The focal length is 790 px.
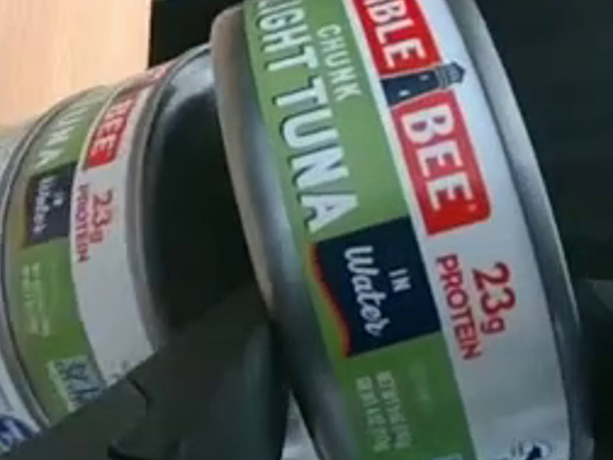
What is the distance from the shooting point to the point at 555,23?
1.084 m

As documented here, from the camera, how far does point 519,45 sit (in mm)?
1113

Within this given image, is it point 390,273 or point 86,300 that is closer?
point 390,273

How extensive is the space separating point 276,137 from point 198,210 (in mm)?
28

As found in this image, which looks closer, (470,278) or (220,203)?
(470,278)

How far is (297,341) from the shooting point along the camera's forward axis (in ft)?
0.308

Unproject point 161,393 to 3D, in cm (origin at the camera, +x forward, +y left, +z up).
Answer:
(7.3, 1.3, -1.5)

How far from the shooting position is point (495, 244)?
0.294 feet

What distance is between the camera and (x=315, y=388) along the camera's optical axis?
9.5 cm

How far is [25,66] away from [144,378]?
22.8 cm

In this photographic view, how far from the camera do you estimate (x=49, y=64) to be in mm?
287

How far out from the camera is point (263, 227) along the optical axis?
0.093 meters

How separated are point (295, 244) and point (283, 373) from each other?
17 mm

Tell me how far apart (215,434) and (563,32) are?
3.654ft

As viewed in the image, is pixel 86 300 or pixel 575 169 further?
pixel 575 169

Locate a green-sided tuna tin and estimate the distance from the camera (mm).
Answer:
(397, 225), 90 mm

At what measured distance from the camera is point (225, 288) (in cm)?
11.8

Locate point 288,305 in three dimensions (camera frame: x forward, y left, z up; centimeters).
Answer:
(9.3, 0.2, -0.9)
